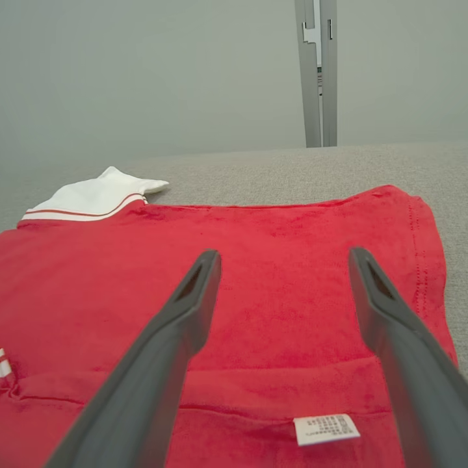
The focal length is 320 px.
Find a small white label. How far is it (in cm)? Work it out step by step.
Position in the image: (329, 428)
Edges: (296, 432), (354, 424)
Apparent size = √((354 - 296)² + (432 - 424)²) = 59 px
True size ≈ 2.6 cm
Depth = focal length · true size / apparent size = 320 · 2.6 / 59 = 14.1 cm
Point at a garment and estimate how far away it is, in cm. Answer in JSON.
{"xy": [57, 293], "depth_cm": 26.6}
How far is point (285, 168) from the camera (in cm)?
40.8
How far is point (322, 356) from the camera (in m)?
0.19
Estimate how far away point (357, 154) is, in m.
0.42
